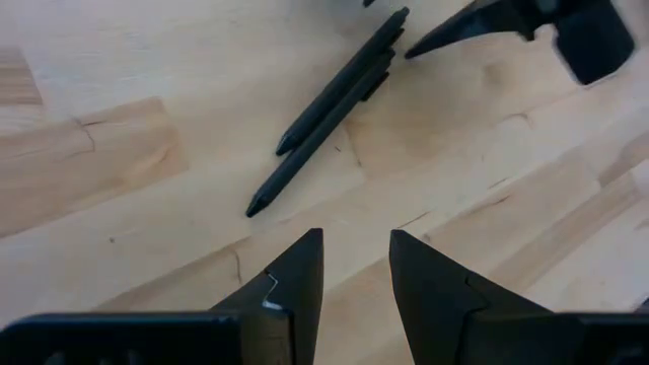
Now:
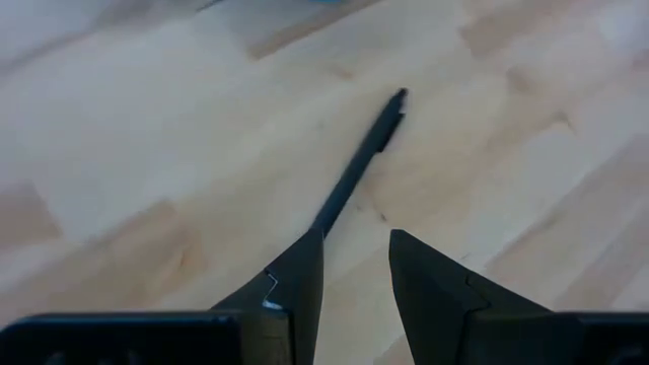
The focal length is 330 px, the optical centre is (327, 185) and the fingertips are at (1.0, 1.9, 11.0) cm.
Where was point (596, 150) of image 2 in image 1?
[547, 149]
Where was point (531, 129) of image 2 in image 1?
[497, 118]
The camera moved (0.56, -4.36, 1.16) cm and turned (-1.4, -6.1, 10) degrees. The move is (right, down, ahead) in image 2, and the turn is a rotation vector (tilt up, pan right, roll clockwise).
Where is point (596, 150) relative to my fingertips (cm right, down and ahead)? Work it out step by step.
In image 1: (547, 149)
Lens distortion: small
With the camera's turn undone = (547, 149) rotated by (1.4, 6.1, -10) degrees = (591, 93)
Disparity in y = 93 - 150 = -57 px
Pixels from centre = 93 - 185 = -92 px
Depth = (focal length * move down - pixels from centre * move ahead) / disparity = (330 * (-4.36) - (-92) * 1.16) / (-57) = (-1438.8 - (-106.72)) / (-57) = -1332.08 / (-57) = 23.4 cm
Right of the camera: about 19.4 cm
Down from the camera: about -2.5 cm
From the fingertips = (right, down, depth) - fingertips = (19.4, -2.5, 23.4) - (1.0, 1.9, 11.0) = (18.4, -4.4, 12.4) cm
Would the fingertips close on that exact spot? no
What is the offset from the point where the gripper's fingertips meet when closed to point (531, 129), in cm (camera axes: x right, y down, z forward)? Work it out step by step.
In image 1: (497, 118)
Lens distortion: small
With the camera's turn undone = (497, 118) rotated by (1.4, 6.1, -10) degrees = (529, 71)
Disparity in y = 71 - 129 = -58 px
Pixels from centre = 71 - 185 = -114 px
Depth = (focal length * move down - pixels from centre * move ahead) / disparity = (330 * (-4.36) - (-114) * 1.16) / (-58) = (-1438.8 - (-132.24)) / (-58) = -1306.56 / (-58) = 22.5 cm
Right of the camera: about 14.1 cm
Down from the camera: about -3.9 cm
From the fingertips = (right, down, depth) - fingertips = (14.1, -3.9, 22.5) - (1.0, 1.9, 11.0) = (13.1, -5.8, 11.5) cm
Would the fingertips close on that exact spot? no
